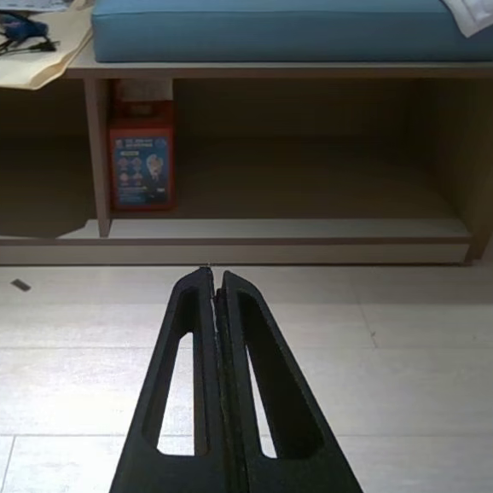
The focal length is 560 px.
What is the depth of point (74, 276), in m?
1.198
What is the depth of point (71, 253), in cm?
119.9
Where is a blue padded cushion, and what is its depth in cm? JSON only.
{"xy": [147, 31], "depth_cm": 93.0}
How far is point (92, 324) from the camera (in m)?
1.088
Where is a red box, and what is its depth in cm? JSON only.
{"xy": [140, 135], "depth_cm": 114.2}
